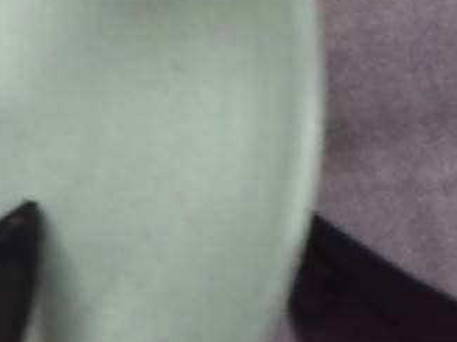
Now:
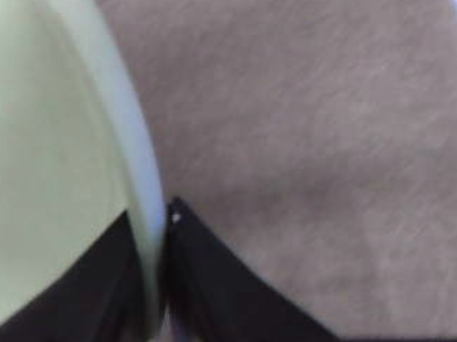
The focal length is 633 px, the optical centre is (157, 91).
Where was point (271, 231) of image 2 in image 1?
[390, 129]
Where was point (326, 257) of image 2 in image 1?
[451, 156]
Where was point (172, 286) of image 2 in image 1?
on the gripper
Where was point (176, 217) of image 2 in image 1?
on the gripper
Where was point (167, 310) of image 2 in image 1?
on the gripper
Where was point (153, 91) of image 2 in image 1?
out of view
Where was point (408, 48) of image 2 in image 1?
out of view
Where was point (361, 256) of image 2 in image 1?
out of view
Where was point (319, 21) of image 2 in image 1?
out of view
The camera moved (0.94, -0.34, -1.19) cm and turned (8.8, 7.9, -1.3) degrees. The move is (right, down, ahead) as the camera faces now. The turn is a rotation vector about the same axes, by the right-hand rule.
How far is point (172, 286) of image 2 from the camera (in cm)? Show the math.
Match in image 1: it moves with the camera, so can't triangulate
Estimated depth ≈ 10.8 cm
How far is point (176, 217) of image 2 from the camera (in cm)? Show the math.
Match in image 1: it moves with the camera, so can't triangulate
Estimated depth ≈ 11.9 cm
